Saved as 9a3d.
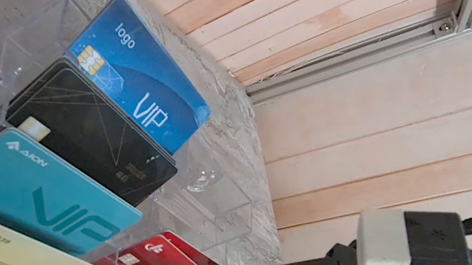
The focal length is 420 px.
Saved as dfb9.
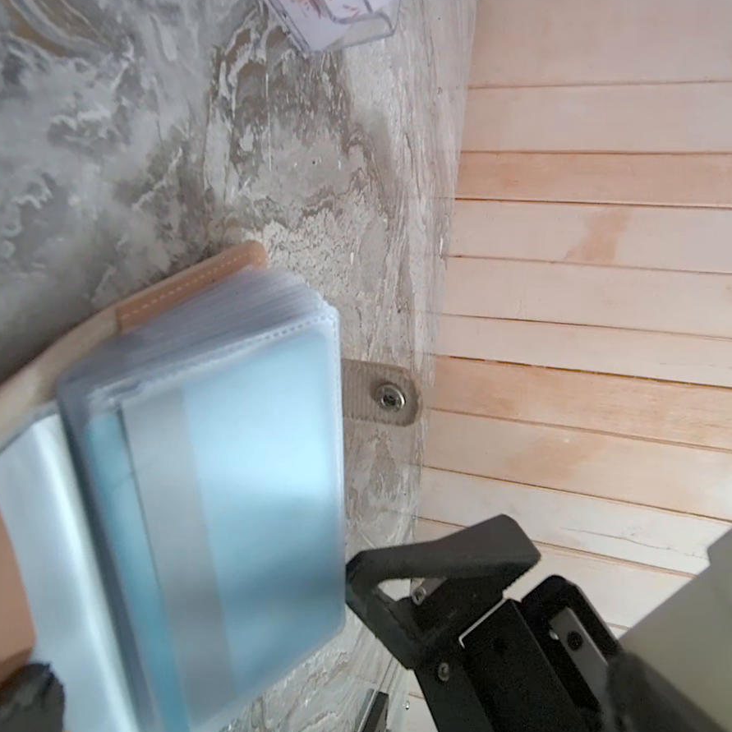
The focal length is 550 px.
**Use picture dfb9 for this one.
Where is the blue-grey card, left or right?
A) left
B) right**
A) left

